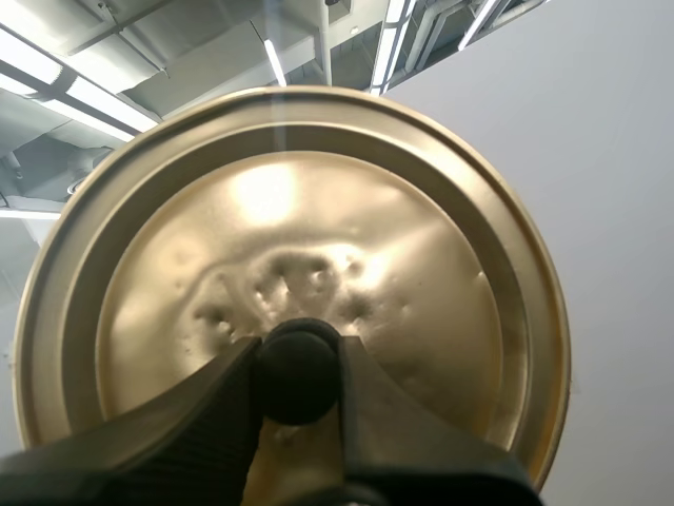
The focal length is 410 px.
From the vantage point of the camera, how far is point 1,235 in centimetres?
281.8

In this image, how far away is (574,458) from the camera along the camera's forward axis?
0.427 m

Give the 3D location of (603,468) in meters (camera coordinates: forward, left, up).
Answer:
(0.427, -0.273, -0.228)

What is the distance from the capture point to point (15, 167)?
10.074ft

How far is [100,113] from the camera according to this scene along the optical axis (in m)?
1.977

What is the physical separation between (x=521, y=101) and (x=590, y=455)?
398 millimetres

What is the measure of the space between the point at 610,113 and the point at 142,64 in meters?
3.096

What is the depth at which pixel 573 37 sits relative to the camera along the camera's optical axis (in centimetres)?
47.5

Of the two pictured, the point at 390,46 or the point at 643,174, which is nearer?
the point at 643,174

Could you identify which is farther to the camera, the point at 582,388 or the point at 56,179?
the point at 56,179

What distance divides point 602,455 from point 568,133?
352 millimetres

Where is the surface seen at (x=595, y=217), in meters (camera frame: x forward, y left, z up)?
(0.444, -0.274, 0.037)

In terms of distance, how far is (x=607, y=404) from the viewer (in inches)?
16.65

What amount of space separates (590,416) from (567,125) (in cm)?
32.0

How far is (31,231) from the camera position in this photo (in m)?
2.828

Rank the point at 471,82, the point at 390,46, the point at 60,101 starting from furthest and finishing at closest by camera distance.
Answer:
the point at 390,46 → the point at 60,101 → the point at 471,82

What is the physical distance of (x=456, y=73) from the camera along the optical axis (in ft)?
1.645
